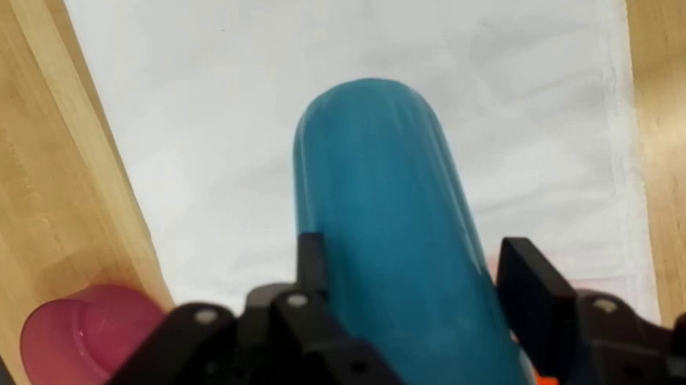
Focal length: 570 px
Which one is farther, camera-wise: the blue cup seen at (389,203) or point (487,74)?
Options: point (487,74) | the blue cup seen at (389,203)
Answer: point (487,74)
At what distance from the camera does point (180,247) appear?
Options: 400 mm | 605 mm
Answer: 400 mm
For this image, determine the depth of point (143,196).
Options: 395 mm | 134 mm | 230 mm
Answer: 395 mm
